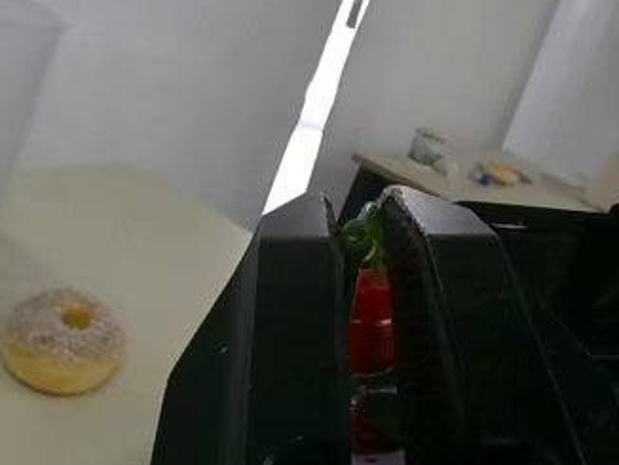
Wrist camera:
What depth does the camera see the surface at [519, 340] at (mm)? ~67 millimeters.
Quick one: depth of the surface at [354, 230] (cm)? ~9.9 centimeters.
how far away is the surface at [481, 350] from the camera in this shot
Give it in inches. ~2.6 inches.
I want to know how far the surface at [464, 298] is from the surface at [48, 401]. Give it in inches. ~16.9 inches.
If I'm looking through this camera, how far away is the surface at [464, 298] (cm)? ~7.0 centimeters.
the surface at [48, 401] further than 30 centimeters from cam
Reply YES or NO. YES.
